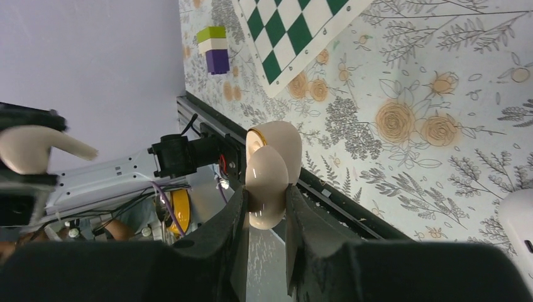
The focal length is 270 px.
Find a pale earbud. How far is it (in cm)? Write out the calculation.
Location: (267, 175)
Edge pixels: (266, 145), (266, 229)
Size in the image = 229 - 145 = 84 px
Physical size ≈ 4.6 cm
Distance from the camera = focal length × physical size / size in the image = 270 × 4.6 / 84 = 14.8 cm
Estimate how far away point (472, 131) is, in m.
0.211
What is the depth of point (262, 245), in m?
0.561
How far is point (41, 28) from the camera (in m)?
0.604
